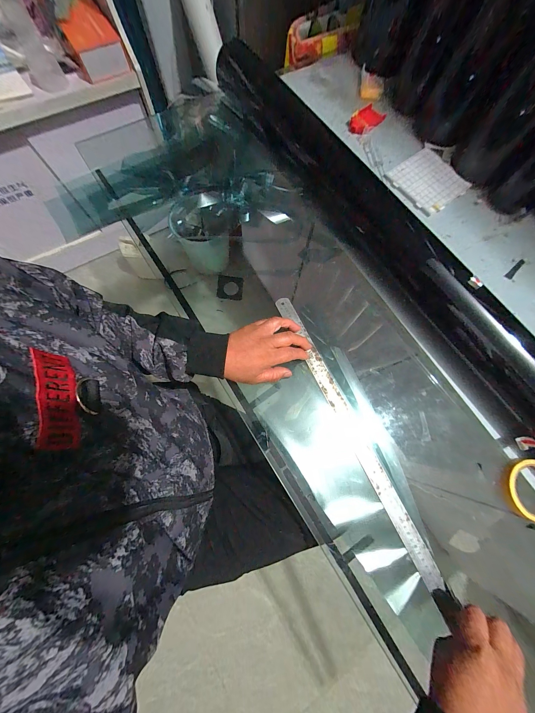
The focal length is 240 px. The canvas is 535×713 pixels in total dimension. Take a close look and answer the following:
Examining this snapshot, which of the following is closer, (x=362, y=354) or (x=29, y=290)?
(x=29, y=290)

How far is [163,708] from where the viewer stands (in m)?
0.820

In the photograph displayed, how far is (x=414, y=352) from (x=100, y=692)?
54.2cm

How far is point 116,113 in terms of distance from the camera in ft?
2.825

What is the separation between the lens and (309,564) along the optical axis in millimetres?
985

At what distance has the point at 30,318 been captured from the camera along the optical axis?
0.715 ft

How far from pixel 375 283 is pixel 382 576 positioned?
0.506 m

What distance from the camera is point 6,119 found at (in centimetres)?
76.3

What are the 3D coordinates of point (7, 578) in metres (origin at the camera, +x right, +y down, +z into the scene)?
(-0.135, 0.117, 0.125)

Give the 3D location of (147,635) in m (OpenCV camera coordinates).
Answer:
(-0.089, 0.206, 0.174)

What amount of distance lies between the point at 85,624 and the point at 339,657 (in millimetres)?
1233

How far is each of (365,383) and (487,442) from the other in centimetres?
22.8

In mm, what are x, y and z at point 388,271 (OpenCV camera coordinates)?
(238, -164, 478)

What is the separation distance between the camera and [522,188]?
0.519m

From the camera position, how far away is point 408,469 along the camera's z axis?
39.9cm

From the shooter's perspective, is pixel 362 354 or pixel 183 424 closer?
pixel 183 424

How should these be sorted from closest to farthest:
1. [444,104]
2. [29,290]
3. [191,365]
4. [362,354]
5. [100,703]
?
[100,703], [29,290], [191,365], [362,354], [444,104]

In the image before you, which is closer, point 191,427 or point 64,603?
point 64,603

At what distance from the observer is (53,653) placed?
0.412 ft

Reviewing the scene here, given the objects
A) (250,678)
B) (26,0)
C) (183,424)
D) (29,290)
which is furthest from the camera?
(250,678)

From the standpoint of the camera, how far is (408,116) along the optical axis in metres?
0.615

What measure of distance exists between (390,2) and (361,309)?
70.0cm

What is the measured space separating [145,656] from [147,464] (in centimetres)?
13.6
